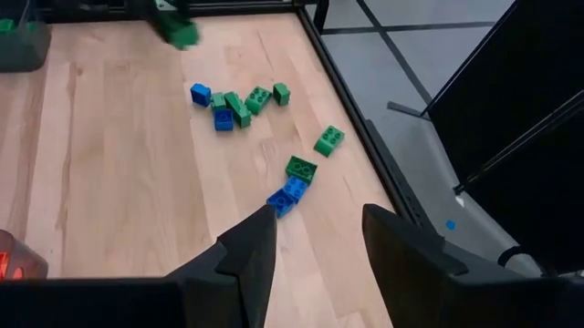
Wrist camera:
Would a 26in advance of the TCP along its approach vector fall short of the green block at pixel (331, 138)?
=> nope
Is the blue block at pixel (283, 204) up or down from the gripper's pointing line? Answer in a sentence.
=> To aim directly at the blue block at pixel (283, 204), the end effector must shift, in its own frame, down.
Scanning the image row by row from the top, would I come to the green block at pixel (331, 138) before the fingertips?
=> Yep.
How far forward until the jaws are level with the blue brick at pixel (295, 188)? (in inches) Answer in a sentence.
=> The forward distance from the fingertips along the approach axis to the blue brick at pixel (295, 188) is 13.2in.
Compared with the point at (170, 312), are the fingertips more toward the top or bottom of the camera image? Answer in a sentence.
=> The fingertips are closer to the top edge than the point at (170, 312).
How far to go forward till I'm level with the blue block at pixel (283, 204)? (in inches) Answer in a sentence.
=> The gripper's remaining advance to be level with the blue block at pixel (283, 204) is 12.2in.
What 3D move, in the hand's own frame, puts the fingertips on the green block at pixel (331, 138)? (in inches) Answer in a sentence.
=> Measured from the fingertips in the gripper's own frame, the green block at pixel (331, 138) lies 2.2in to the right, 3.4in down and 16.9in forward.
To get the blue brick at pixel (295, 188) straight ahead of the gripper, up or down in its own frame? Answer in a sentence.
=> In gripper coordinates, the vertical direction toward the blue brick at pixel (295, 188) is down.
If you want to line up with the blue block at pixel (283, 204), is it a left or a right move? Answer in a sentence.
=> For alignment with the blue block at pixel (283, 204), the direction of travel is left.
